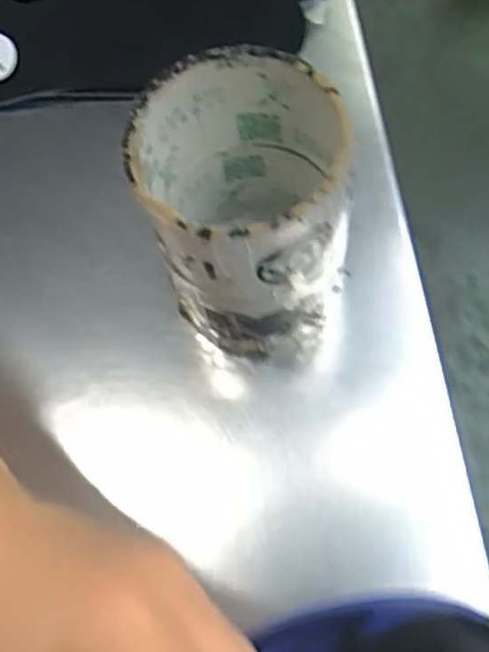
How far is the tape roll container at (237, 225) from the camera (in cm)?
31.1
